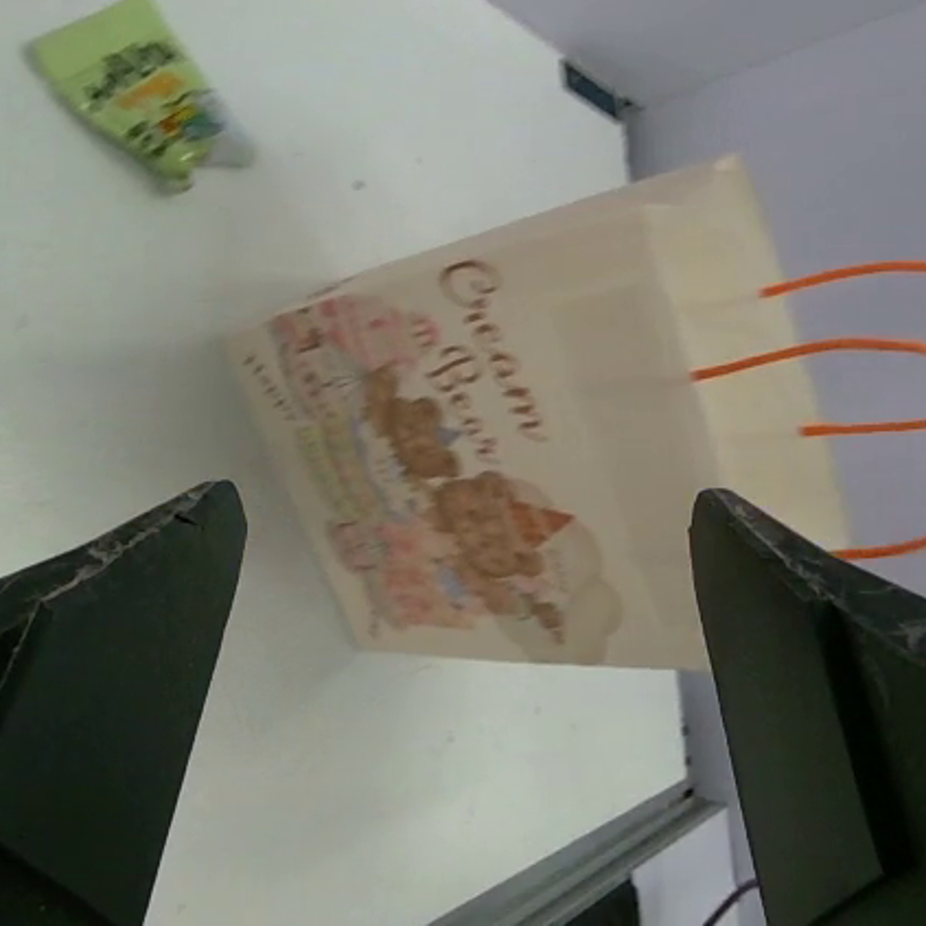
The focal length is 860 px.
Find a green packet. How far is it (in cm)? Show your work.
Position in the image: (119, 66)
Edge pixels: (83, 17), (191, 174)
Apparent size = √((191 - 83)² + (174 - 17)²) = 191 px
Actual size ≈ 9.4 cm
Distance = focal length · actual size / apparent size = 860 · 9.4 / 191 = 42.3 cm
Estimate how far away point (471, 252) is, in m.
0.363
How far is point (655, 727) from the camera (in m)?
0.786
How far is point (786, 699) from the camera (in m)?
0.101
